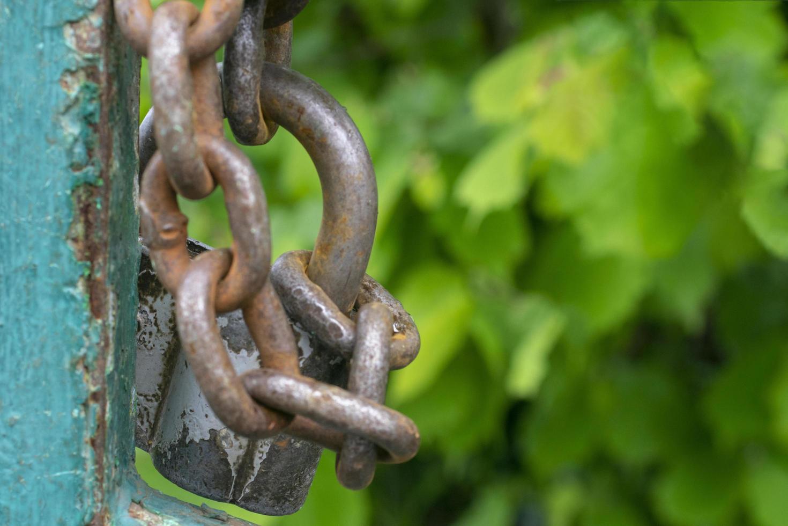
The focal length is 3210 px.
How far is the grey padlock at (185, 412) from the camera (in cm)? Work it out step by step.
Edge pixels: (142, 246), (297, 510)
True span ≈ 6.5 cm
Span in the image = √((297 - 142)² + (510 - 246)²) = 306 px
Depth = focal length × true span / span in the image = 3210 × 6.5 / 306 = 68.2 cm
